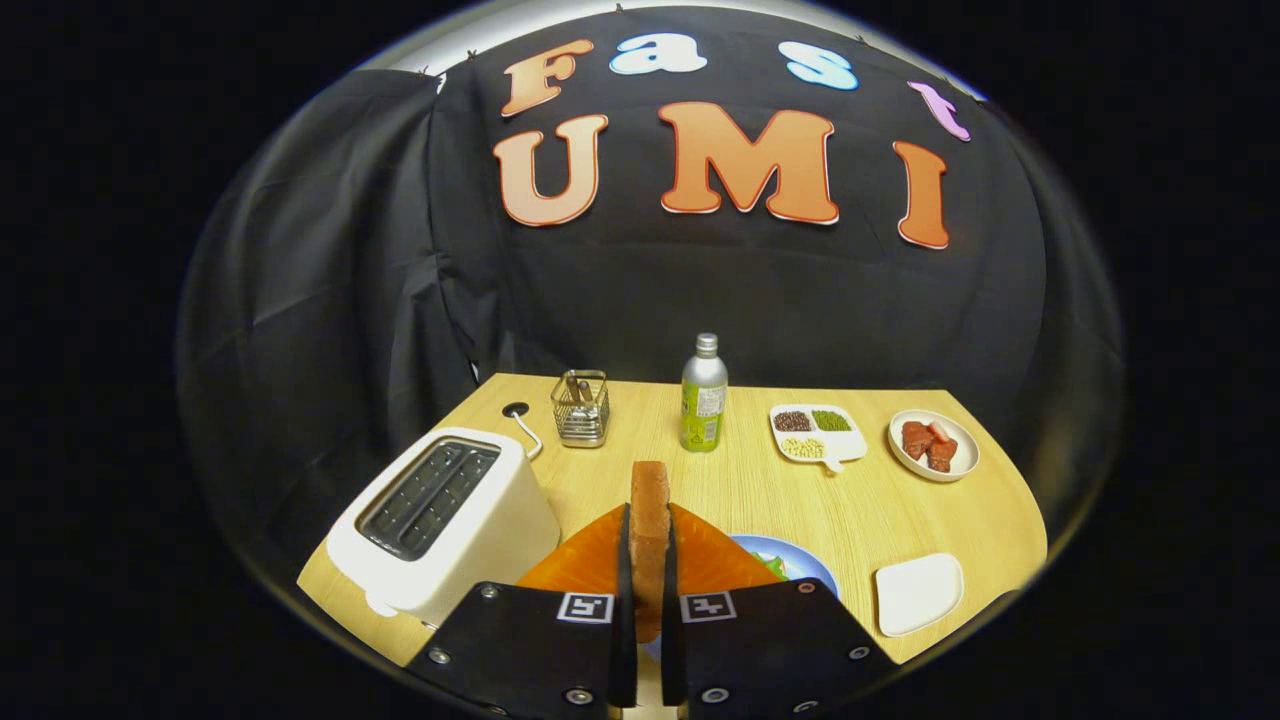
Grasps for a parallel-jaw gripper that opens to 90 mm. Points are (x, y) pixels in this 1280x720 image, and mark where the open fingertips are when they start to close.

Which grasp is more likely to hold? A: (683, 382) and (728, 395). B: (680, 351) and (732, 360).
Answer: B

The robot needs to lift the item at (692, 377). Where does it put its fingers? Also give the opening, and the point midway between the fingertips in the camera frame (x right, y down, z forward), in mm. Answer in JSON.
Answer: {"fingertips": [[684, 351], [728, 361]], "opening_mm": 64, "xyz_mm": [75, -26, 423]}

